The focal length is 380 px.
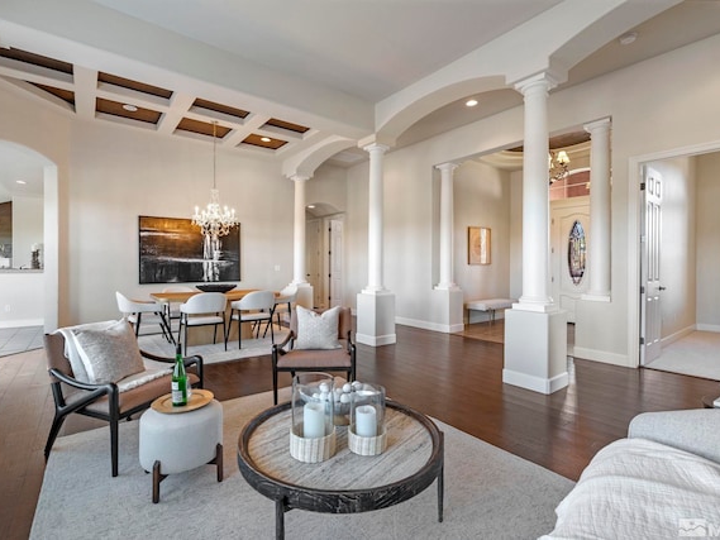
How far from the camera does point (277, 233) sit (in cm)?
838

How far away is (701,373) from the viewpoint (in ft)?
14.1

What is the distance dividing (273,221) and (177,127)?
2.58m

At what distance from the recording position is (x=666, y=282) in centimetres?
578

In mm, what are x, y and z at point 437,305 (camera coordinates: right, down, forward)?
(1420, 655, 7133)

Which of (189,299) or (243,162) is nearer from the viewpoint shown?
(189,299)

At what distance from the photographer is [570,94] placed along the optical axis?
16.7ft

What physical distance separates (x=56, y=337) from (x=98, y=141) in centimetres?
519

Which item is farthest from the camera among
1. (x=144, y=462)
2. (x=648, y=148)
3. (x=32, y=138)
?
(x=32, y=138)

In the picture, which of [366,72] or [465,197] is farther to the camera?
[465,197]

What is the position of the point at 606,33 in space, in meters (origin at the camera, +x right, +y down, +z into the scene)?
(2.13, -2.05, 3.38)

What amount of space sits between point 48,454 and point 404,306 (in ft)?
20.3

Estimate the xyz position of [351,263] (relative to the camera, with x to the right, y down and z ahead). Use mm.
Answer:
(-223, -154, 9263)

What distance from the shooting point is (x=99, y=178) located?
632cm

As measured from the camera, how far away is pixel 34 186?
7988 mm

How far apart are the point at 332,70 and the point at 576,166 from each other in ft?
17.7

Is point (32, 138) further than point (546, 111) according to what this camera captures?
Yes

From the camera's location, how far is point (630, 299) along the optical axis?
463 cm

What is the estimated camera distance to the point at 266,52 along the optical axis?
13.6ft

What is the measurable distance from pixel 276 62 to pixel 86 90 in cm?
269

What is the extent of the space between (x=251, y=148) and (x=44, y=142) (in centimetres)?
322

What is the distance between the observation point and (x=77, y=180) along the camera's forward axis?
20.1 feet

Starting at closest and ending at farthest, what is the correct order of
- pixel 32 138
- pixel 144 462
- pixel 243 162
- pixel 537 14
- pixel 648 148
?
pixel 144 462 → pixel 537 14 → pixel 648 148 → pixel 32 138 → pixel 243 162
